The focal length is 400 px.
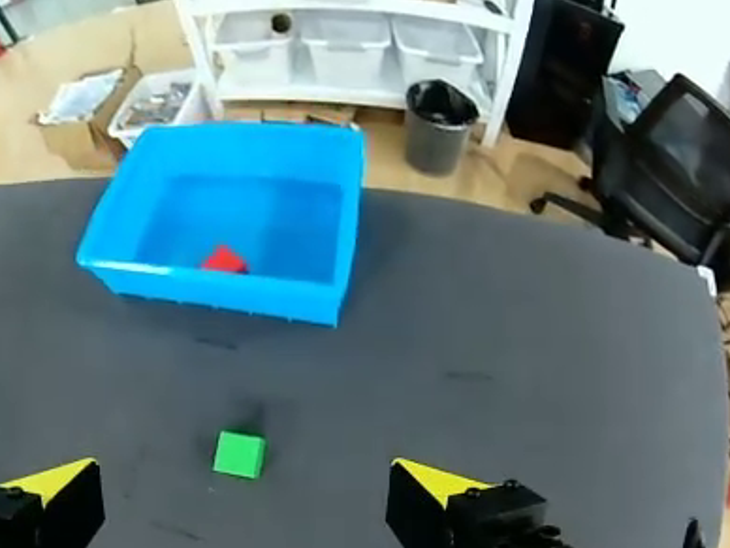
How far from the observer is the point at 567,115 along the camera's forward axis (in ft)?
4.676

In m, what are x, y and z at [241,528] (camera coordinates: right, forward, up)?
(-0.083, 0.241, -0.188)

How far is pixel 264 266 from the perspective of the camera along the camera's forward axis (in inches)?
13.78

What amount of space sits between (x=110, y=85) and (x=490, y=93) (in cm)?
150.2

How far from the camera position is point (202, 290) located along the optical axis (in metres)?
0.295

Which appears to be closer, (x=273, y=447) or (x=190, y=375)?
(x=273, y=447)

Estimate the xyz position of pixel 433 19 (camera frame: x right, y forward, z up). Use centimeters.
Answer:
(33.3, 132.0, 98.8)

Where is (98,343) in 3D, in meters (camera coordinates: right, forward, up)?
(-0.239, 0.299, -0.060)

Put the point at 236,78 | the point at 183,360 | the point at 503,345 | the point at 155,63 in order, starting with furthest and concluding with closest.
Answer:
the point at 155,63
the point at 236,78
the point at 503,345
the point at 183,360

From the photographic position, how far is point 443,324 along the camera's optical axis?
336 millimetres

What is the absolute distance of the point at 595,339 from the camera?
1.117 ft

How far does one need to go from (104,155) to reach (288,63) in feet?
2.659

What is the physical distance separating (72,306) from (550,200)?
1.446 meters

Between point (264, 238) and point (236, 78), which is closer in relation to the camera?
point (264, 238)

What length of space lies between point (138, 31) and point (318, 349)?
268.5 centimetres

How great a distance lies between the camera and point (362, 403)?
29.8 cm

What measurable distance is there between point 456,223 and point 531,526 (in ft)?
1.115

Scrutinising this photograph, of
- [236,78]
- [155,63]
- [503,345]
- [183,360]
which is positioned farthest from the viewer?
[155,63]

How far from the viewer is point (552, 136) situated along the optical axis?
153.6 cm

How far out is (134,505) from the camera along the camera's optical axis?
0.236 m

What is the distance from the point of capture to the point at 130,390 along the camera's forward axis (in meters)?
0.282

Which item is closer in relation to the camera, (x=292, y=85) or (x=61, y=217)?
(x=61, y=217)

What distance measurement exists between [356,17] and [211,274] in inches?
55.61
